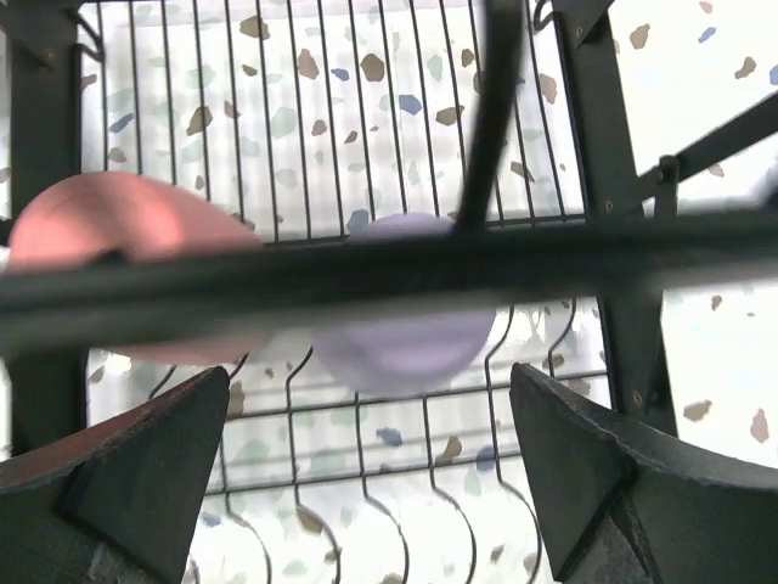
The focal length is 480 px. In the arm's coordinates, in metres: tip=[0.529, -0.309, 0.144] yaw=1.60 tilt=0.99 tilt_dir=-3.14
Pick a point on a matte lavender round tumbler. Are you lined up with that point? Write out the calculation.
Matte lavender round tumbler: pixel (387, 358)
Where the gripper would land if lowered vertically: (370, 374)
Error right in the picture ≈ 0.005 m
Error up in the picture ≈ 0.005 m
Picture right, in the arm's axes = (cos(yaw), sin(yaw)) = (cos(1.60), sin(1.60)) = (-0.029, 1.000)
Picture up, in the arm's axes = (-sin(yaw), cos(yaw)) = (-1.000, -0.029)
Move = error right × picture right + error up × picture up = 0.005 × (-0.029, 1.000) + 0.005 × (-1.000, -0.029) = (-0.005, 0.005) m
New position = tip + move = (0.529, -0.309) + (-0.005, 0.005) = (0.524, -0.304) m
Distance to move = √((-0.005)² + 0.005²) = 0.007 m
Lined up (within 0.02 m)? 0.007 < 0.02, so yes
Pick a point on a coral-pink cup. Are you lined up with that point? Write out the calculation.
Coral-pink cup: pixel (90, 215)
Where the gripper would land if lowered vertically: (370, 374)
Error right in the picture ≈ -0.085 m
Error up in the picture ≈ 0.046 m
Picture right, in the arm's axes = (cos(yaw), sin(yaw)) = (cos(1.60), sin(1.60)) = (-0.029, 1.000)
Picture up, in the arm's axes = (-sin(yaw), cos(yaw)) = (-1.000, -0.029)
Move = error right × picture right + error up × picture up = -0.085 × (-0.029, 1.000) + 0.046 × (-1.000, -0.029) = (-0.044, -0.086) m
New position = tip + move = (0.529, -0.309) + (-0.044, -0.086) = (0.485, -0.395) m
Distance to move = √((-0.044)² + (-0.086)²) = 0.097 m
Lined up (within 0.02 m)? 0.097 ≥ 0.02, so no
